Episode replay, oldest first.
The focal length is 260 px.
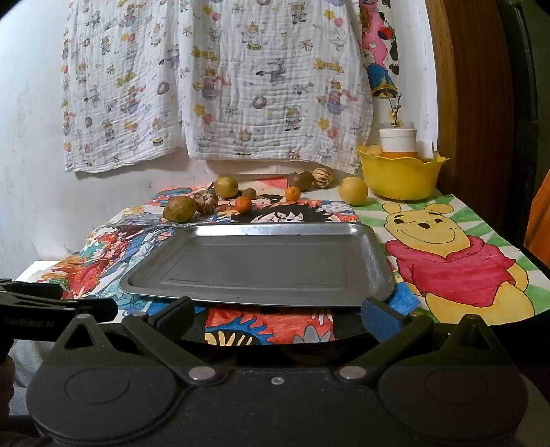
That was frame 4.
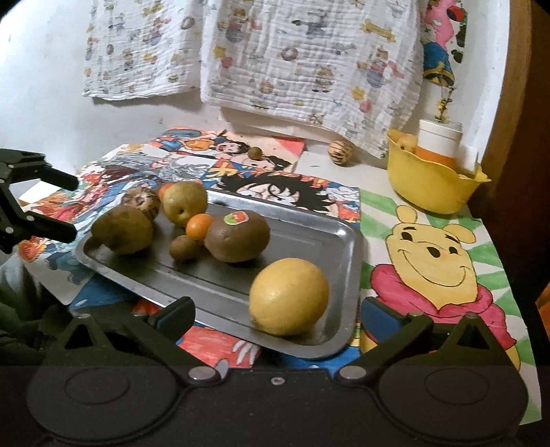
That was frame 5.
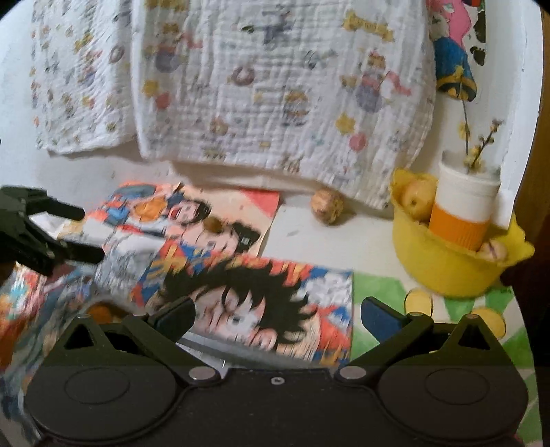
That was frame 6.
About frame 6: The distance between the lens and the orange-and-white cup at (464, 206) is 22.6 cm.
